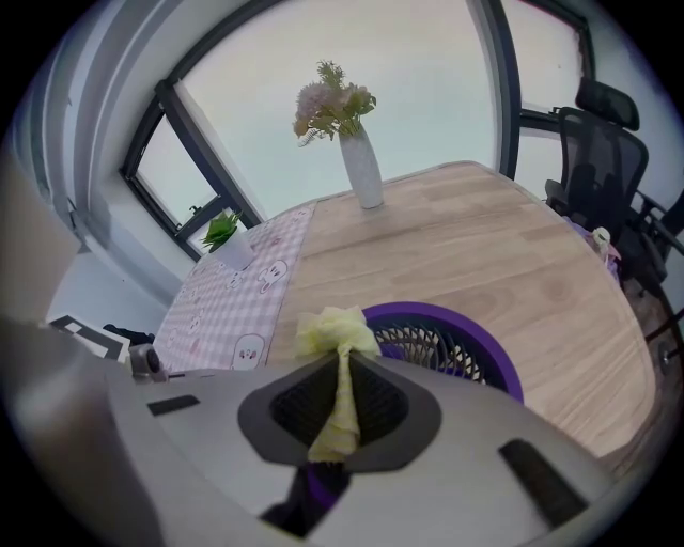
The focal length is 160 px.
(1) For this image, determine the depth of pixel x=453, y=296. (Unit: cm)
Solution: 18.6 cm.
(2) Note to self: check how much farther pixel x=386, y=253 is from the camera than the yellow cloth located at x=338, y=333. (Unit: cm)
Solution: 16.0 cm.
(3) In the actual world, the yellow cloth located at x=338, y=333 is how far from pixel x=344, y=338? (Unit: cm)
Solution: 0.6 cm.
(4) What is the Euclidean distance between pixel x=220, y=284 and pixel x=386, y=253? (Unit: cm)
Solution: 49.3 cm.
(5) What's the z-distance of pixel x=445, y=139 from the camera? (Unit: cm)
Solution: 62.5 cm.
(6) How far does pixel x=363, y=136 sit from pixel x=445, y=139? (Unit: cm)
Solution: 74.3 cm.
